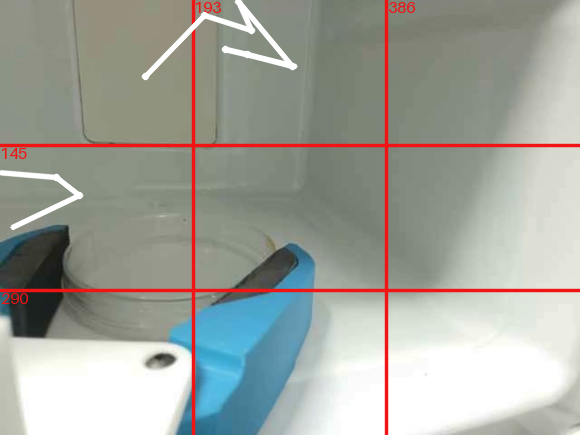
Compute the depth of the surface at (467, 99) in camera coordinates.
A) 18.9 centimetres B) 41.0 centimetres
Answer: A
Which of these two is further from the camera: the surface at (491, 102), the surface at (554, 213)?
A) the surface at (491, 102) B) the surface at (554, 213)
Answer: A
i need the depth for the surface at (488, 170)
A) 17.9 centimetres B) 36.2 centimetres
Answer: A
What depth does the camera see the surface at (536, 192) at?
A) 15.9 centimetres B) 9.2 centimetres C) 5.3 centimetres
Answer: A
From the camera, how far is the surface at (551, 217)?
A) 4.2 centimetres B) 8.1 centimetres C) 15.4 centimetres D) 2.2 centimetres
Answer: C
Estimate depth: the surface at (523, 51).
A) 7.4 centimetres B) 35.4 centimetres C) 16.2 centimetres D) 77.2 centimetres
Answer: C
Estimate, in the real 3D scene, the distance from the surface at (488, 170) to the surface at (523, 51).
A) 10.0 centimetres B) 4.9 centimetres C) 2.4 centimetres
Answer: B
